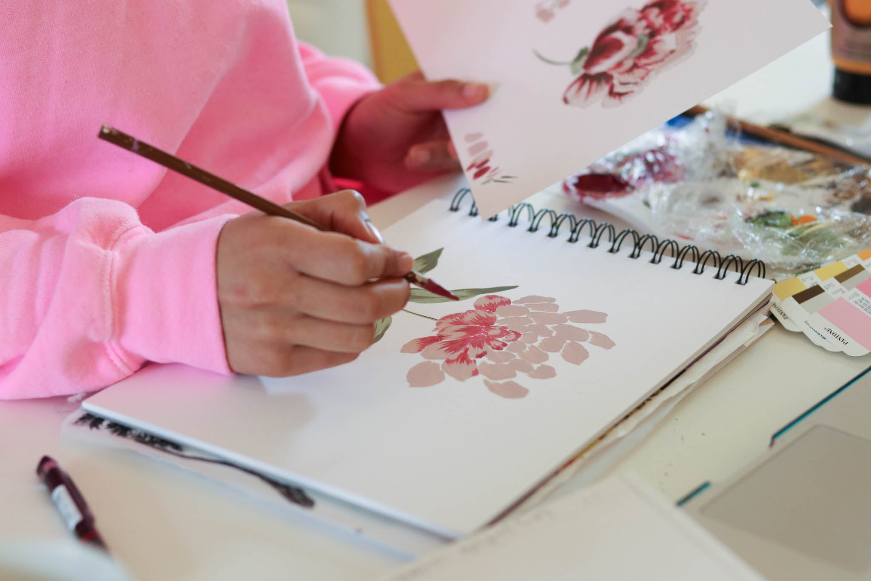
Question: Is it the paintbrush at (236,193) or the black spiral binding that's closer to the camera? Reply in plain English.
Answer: Between the paintbrush at (236,193) and the black spiral binding, the lens is nearest to the paintbrush.

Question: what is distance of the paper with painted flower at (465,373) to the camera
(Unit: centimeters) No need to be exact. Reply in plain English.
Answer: The paper with painted flower at (465,373) has a depth from the camera of 53 cm.

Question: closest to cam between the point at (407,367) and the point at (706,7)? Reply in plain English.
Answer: In the depth comparison of the point at (407,367) and the point at (706,7), the closer one is the point at (407,367).

